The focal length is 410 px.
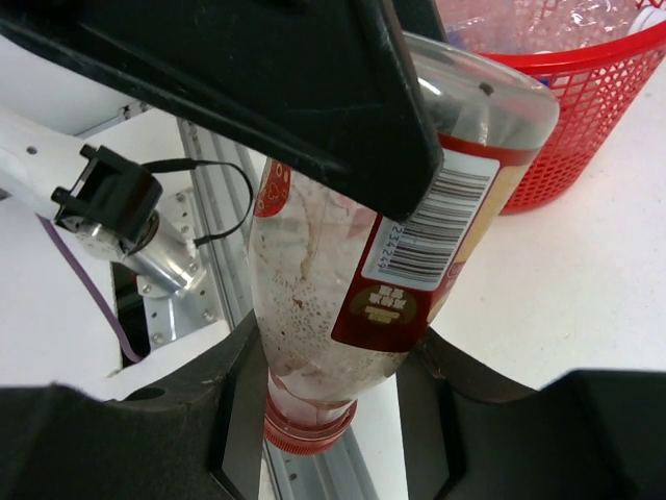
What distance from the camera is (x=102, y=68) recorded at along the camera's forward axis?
0.229ft

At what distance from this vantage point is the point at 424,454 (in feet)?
0.293

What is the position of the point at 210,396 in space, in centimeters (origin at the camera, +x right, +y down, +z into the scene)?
(-2.3, 2.6, 7.3)

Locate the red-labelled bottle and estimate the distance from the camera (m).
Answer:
[343, 271], 0.094 m

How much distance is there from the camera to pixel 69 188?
334mm

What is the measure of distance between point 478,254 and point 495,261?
0.019 meters

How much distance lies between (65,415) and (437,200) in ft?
0.226

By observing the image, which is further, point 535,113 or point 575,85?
point 575,85

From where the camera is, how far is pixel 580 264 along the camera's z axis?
391 millimetres

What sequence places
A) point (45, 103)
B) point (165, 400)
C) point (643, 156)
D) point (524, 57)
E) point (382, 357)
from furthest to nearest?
point (45, 103)
point (643, 156)
point (524, 57)
point (382, 357)
point (165, 400)

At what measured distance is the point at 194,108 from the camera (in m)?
0.073

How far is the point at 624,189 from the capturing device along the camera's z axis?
41.8cm

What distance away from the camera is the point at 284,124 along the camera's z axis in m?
0.074

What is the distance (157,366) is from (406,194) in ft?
1.414

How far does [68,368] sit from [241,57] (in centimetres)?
50.8

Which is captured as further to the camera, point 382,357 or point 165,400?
point 382,357

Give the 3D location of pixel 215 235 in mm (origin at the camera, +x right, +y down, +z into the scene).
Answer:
(-147, -20, 492)

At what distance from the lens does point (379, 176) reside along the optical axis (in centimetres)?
7.5
